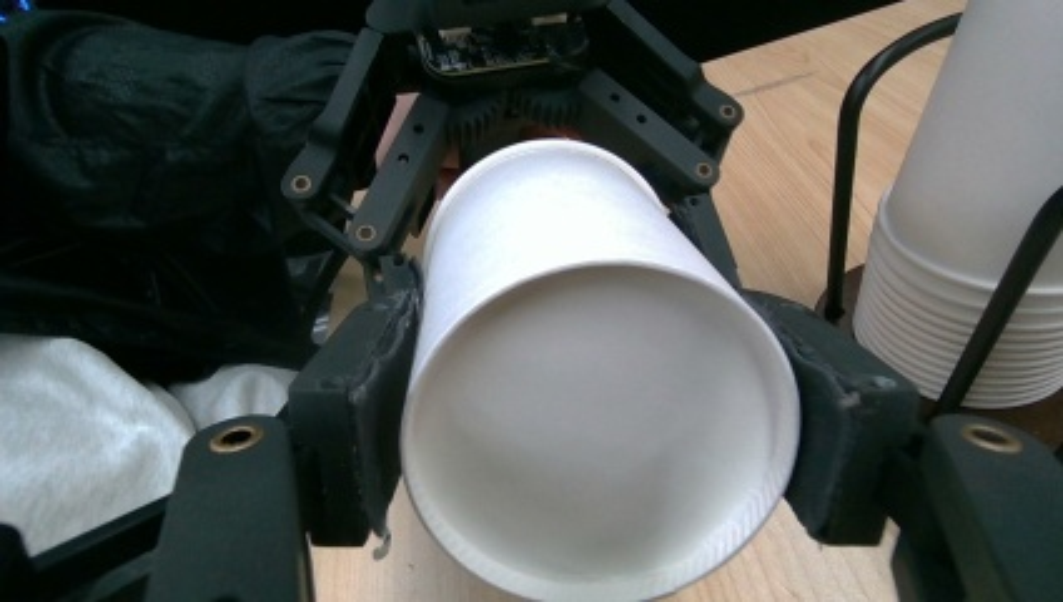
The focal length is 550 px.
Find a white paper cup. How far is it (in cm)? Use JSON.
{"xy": [600, 420], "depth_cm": 7.2}
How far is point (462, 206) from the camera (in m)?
0.098
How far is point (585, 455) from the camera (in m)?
0.074
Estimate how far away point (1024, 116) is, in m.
0.145
